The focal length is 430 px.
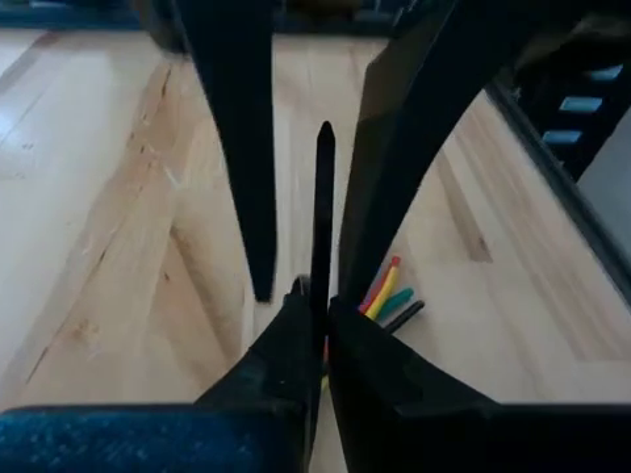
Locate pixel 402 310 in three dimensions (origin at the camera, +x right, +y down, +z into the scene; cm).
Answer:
(4.4, 3.8, 21.9)

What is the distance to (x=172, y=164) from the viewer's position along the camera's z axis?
286mm

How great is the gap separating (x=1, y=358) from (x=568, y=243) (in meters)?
0.31

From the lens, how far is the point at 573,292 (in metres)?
0.24

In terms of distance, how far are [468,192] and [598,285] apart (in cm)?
9.0

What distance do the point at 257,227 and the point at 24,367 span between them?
0.14m

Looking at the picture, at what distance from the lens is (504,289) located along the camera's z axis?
23.4 centimetres

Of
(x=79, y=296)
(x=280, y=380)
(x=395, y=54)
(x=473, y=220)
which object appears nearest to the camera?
(x=280, y=380)

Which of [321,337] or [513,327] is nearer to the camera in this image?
[321,337]

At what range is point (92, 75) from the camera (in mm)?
365

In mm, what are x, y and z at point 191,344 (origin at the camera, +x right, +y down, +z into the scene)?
(-58, 51, 194)

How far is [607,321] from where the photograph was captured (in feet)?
0.74

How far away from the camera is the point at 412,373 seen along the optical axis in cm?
6.8

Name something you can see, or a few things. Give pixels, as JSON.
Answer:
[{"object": "ziptie", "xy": [324, 197]}]

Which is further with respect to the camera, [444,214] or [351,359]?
[444,214]

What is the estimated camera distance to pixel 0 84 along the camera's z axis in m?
0.34

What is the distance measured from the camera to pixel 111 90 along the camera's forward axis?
35.1 centimetres

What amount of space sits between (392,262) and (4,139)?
0.942ft
